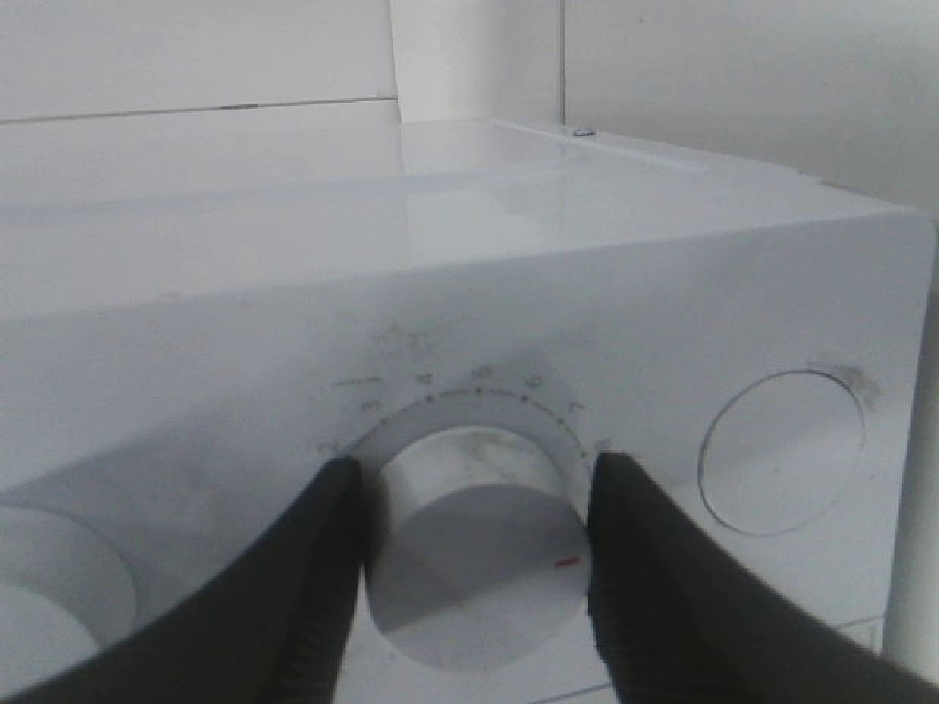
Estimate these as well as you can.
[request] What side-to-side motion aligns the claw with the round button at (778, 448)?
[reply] right: 58 mm
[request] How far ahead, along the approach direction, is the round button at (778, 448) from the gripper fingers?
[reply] 18 mm
